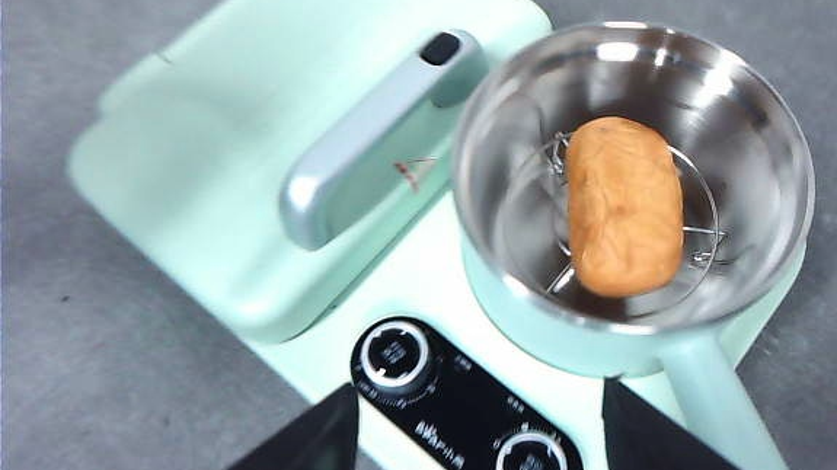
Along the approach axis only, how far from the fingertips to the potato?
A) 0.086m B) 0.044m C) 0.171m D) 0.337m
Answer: C
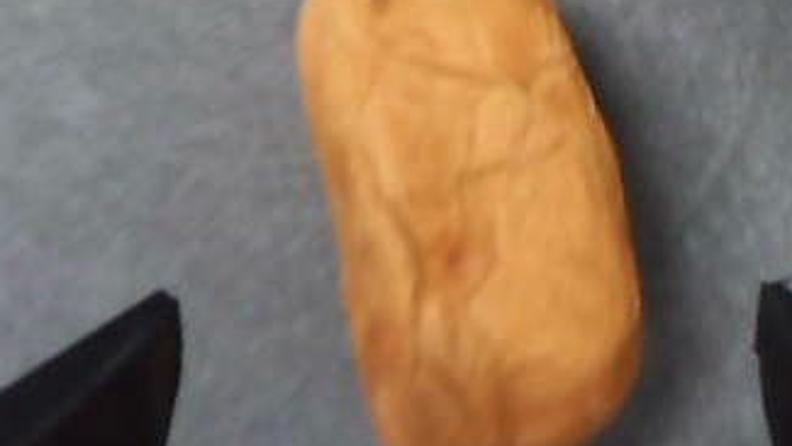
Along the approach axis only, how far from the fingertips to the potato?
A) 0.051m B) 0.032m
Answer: A
